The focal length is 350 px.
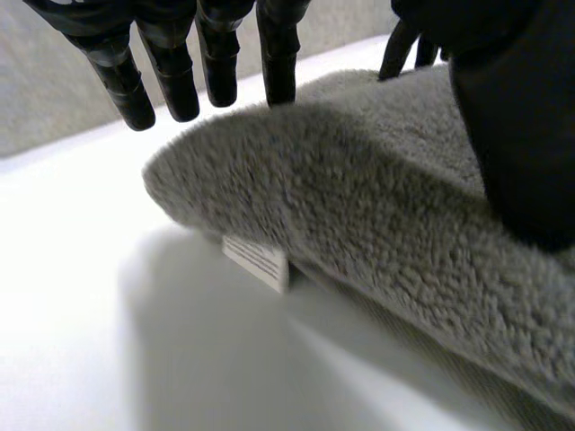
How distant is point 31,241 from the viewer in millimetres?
385

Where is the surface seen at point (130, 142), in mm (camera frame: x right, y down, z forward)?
(-244, -118, 544)

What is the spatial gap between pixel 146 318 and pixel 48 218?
0.223m

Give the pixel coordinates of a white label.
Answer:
(258,261)

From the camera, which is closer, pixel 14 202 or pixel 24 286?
pixel 24 286

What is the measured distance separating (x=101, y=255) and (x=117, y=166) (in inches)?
7.22

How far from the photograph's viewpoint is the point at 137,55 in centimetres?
62.6

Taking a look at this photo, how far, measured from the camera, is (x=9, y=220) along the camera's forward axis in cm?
41.7

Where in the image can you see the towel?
(359, 198)

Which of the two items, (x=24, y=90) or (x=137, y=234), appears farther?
(x=24, y=90)

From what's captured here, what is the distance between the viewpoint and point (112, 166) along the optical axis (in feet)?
1.628

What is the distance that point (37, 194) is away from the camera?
45.6 centimetres

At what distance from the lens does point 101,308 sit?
305 mm

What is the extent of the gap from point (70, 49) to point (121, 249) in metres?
0.415

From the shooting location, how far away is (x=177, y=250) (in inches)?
13.87

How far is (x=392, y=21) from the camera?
92.9 centimetres

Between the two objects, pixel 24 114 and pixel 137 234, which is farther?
pixel 24 114

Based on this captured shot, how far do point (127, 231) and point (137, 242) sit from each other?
0.027 meters

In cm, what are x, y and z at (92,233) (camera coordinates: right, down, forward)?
(-21.6, 1.7, 38.5)
